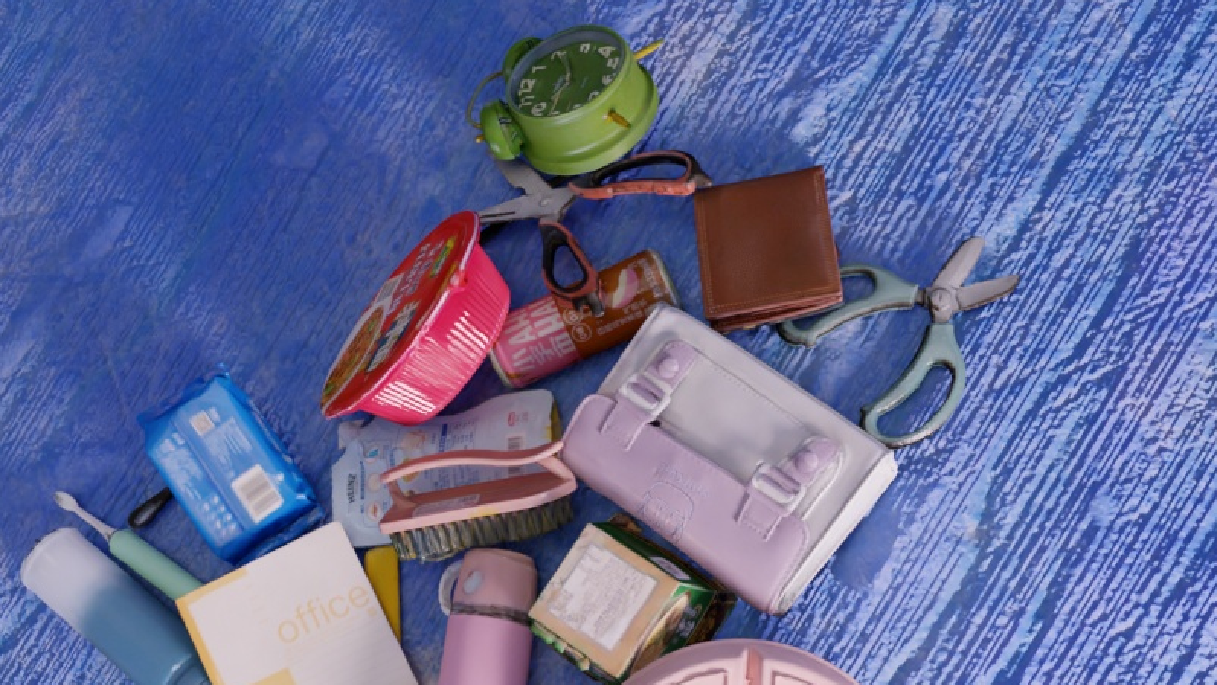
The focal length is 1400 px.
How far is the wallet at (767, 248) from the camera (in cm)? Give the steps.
Edge pixels: (752, 179), (776, 323)
Real size across the view ~ 10.9 cm
Size in the image = sqrt((776 - 752)**2 + (323 - 179)**2) = 146 px
Depth = focal length * real size / size in the image = 1400 * 10.9 / 146 = 104.5 cm
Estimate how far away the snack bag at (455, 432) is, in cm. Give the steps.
Edge pixels: (330, 479), (561, 435)
Real size across the view ~ 18.4 cm
Size in the image = sqrt((561 - 330)**2 + (479 - 435)**2) = 235 px
Depth = focal length * real size / size in the image = 1400 * 18.4 / 235 = 109.6 cm
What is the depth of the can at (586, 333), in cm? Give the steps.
Edge pixels: (490, 360), (670, 277)
Real size across the view ~ 15.2 cm
Size in the image = sqrt((670 - 490)**2 + (360 - 277)**2) = 198 px
Depth = focal length * real size / size in the image = 1400 * 15.2 / 198 = 107.5 cm
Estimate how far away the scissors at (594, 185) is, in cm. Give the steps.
Edge pixels: (687, 152), (561, 300)
Real size across the view ~ 15.0 cm
Size in the image = sqrt((687 - 561)**2 + (300 - 152)**2) = 194 px
Depth = focal length * real size / size in the image = 1400 * 15.0 / 194 = 108.2 cm
